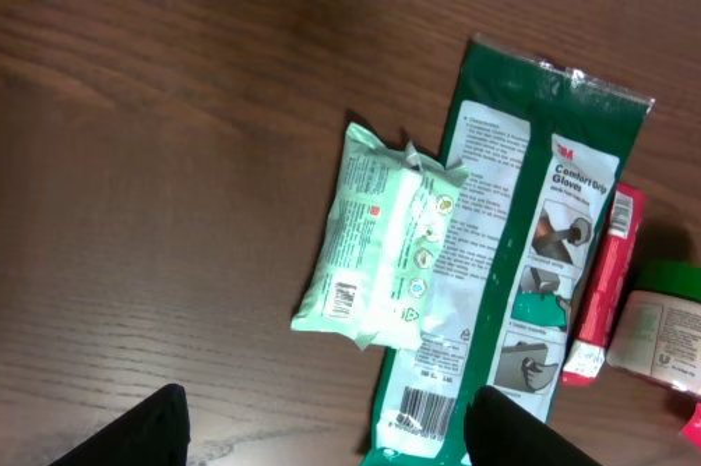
If the package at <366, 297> stays put, which way does the red snack bag at <587, 357> go to reach it, right or left?
Left.
The jar is the goal: which vertical direction on screen gets the barcode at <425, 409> there?
Up.
which way sideways does the jar need to go in the picture to line up with the gripper?
Left.
Would the fingertips end up short of the jar if the gripper moved forward exactly 30 cm? Write 1 for yes and 0 for no.
0
In camera-relative terms, what left/right, up/down and forward/back movement carries the red snack bag at <587, 357> to the position of the barcode at <425, 409>?
12.9 cm left, then 2.7 cm down, then 3.3 cm back.
Compared to the barcode, is the package down or up on screen?
Up.
